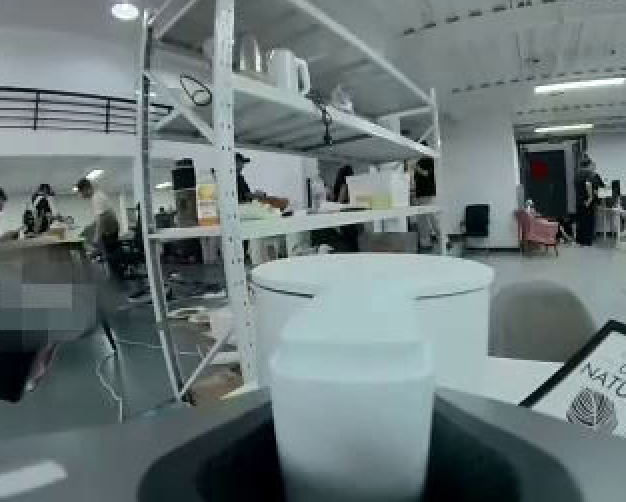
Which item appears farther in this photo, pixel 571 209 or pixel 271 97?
pixel 571 209

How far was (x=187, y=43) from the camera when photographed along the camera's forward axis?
1.179 m

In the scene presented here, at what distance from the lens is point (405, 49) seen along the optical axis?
9.352ft

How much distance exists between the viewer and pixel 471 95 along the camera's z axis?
397.9 cm

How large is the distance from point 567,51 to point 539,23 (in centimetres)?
115.7

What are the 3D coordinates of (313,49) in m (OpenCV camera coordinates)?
(-0.028, -0.988, 1.320)

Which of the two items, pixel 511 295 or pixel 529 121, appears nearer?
pixel 511 295

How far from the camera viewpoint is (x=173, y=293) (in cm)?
339.5

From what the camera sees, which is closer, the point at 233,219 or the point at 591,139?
the point at 233,219

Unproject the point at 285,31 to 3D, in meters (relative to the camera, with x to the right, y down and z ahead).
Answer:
(-0.154, -0.960, 1.158)

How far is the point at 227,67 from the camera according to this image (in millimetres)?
767

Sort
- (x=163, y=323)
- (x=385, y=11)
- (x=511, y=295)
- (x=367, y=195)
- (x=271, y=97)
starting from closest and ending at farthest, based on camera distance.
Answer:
(x=511, y=295), (x=271, y=97), (x=163, y=323), (x=367, y=195), (x=385, y=11)

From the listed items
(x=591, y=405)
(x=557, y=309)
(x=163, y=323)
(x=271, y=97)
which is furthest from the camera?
(x=163, y=323)

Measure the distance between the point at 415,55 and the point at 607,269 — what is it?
3637mm

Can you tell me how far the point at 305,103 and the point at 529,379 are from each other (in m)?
1.036

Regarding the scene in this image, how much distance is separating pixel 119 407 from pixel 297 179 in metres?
3.871

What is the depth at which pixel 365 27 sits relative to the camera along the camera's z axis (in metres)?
2.318

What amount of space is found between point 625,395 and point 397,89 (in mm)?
2051

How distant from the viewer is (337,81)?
5.685 feet

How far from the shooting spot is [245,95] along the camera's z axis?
2.773 feet

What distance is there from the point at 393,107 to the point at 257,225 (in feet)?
6.223

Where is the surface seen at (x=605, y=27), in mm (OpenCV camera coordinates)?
(2897, -2332, 1739)

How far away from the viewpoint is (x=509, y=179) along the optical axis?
176.04 inches
